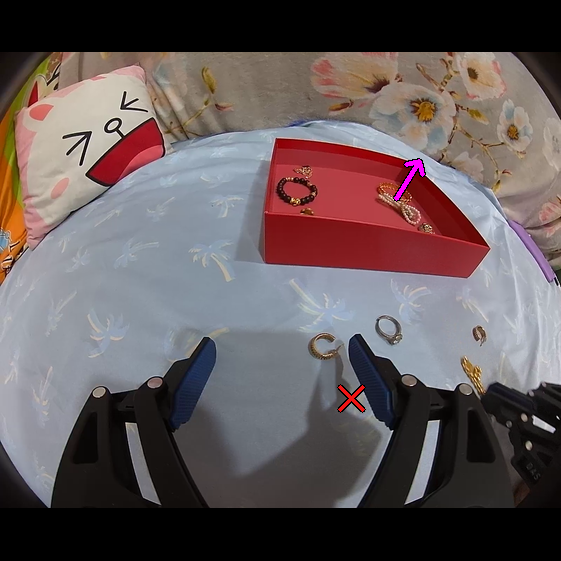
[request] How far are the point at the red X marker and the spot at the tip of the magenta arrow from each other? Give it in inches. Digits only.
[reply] 18.6
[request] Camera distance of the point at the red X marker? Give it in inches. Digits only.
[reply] 4.3
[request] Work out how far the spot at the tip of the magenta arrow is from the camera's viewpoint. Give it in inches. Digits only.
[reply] 13.4
